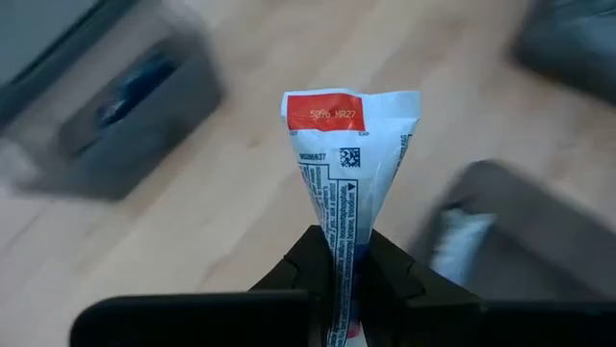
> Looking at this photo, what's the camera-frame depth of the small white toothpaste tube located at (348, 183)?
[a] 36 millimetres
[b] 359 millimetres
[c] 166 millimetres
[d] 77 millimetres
[d]
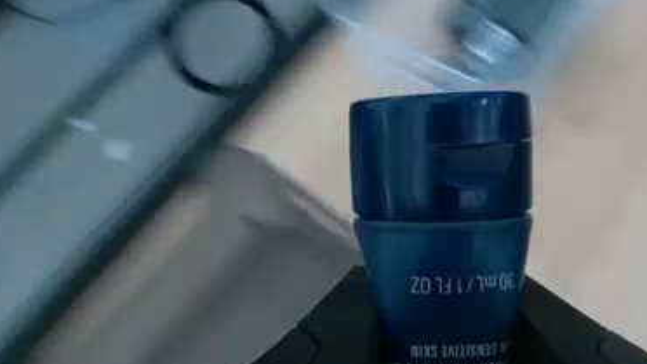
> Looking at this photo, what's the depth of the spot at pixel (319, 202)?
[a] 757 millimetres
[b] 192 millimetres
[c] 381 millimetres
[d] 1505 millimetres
[c]
